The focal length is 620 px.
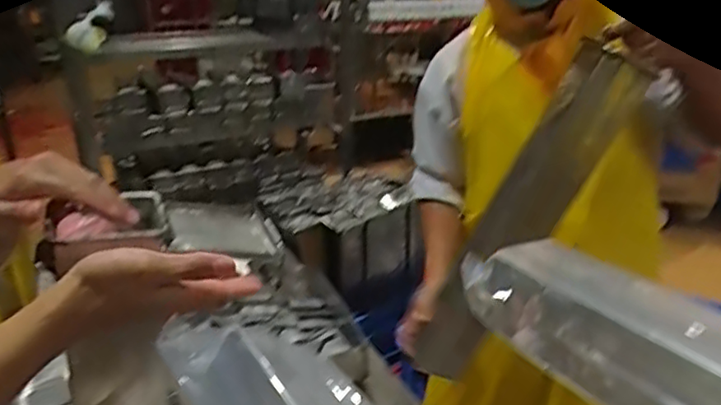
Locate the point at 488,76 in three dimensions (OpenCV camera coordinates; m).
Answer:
(0.240, -0.237, 1.168)

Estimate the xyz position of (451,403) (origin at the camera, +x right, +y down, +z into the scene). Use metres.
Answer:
(0.210, 0.465, 1.435)

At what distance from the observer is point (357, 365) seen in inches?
49.77

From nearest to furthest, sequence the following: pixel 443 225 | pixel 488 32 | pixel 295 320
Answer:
pixel 488 32 → pixel 443 225 → pixel 295 320

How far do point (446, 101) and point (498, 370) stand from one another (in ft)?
1.871

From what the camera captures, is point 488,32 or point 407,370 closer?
point 488,32

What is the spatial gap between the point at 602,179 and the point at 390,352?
1.224 metres

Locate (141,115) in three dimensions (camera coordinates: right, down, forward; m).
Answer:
(-0.803, -0.318, 2.276)

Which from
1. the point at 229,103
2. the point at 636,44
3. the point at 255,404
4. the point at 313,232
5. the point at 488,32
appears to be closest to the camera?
the point at 255,404

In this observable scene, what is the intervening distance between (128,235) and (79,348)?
11.3 centimetres

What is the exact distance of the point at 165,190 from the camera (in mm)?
2547

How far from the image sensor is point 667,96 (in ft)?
3.535

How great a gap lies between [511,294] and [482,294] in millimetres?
34

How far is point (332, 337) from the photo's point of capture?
1.427 metres

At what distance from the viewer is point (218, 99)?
245.3cm

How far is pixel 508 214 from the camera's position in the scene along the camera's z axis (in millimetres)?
1042

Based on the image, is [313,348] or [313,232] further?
[313,232]

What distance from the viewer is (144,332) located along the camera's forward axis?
562mm

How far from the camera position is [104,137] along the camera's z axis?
2319 millimetres

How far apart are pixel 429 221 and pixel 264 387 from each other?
0.940 meters

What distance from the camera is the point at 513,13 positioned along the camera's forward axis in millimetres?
1111

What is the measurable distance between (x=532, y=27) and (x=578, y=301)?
738 millimetres

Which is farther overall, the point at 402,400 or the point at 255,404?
the point at 402,400
